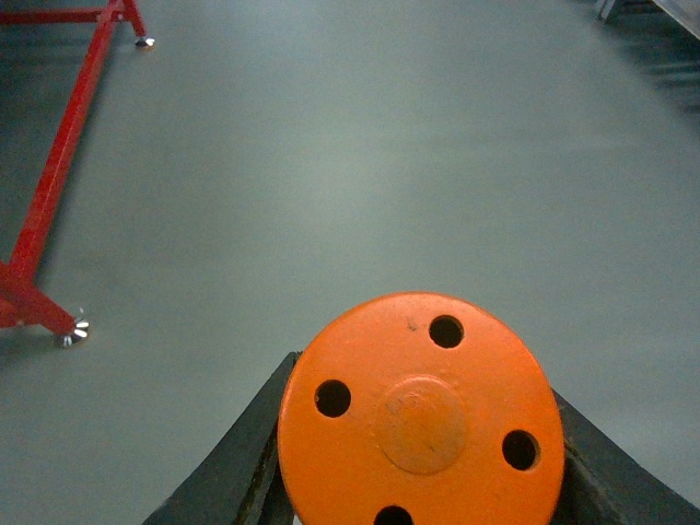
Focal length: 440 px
1. Which of these is closer to the viewer: pixel (x=65, y=303) or pixel (x=387, y=354)?
pixel (x=387, y=354)
2. Distance of the orange cap at (x=422, y=410) from the lens? A rough figure will do.
3 in
3. Depth estimate for pixel (x=447, y=331), please. A rough figure will do.
3 in
